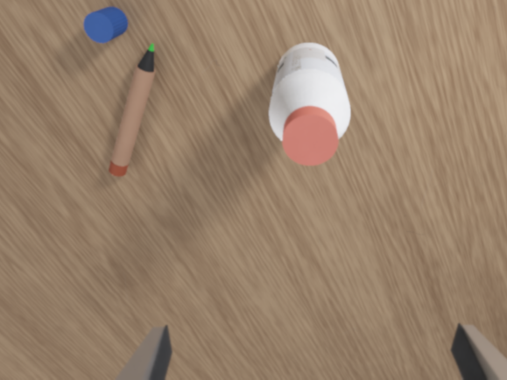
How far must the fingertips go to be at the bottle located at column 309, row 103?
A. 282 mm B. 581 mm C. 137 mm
C. 137 mm
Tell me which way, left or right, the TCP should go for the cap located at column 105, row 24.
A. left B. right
A. left
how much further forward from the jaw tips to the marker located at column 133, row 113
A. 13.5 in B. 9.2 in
B. 9.2 in
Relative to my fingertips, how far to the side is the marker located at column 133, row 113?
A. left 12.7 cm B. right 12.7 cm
A. left 12.7 cm
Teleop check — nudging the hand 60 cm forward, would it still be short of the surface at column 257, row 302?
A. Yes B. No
B. No
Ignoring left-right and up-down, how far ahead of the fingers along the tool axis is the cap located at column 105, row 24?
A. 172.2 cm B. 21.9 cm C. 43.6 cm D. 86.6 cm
B. 21.9 cm
